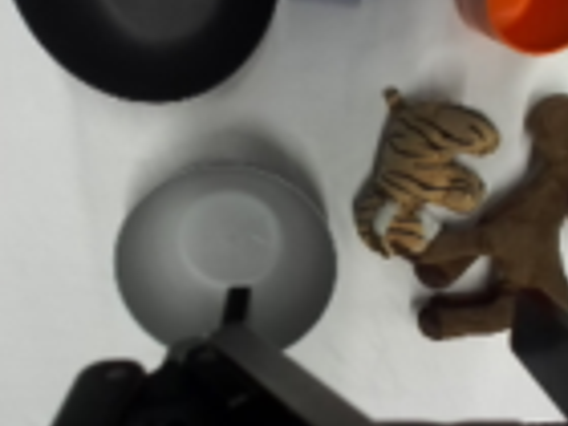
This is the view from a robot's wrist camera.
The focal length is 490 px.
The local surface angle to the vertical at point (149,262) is 36 deg.
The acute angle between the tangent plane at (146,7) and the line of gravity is 88 deg.
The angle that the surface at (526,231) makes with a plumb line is 69 deg.
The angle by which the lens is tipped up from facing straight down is 19 deg.
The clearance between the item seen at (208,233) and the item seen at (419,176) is 23 mm.
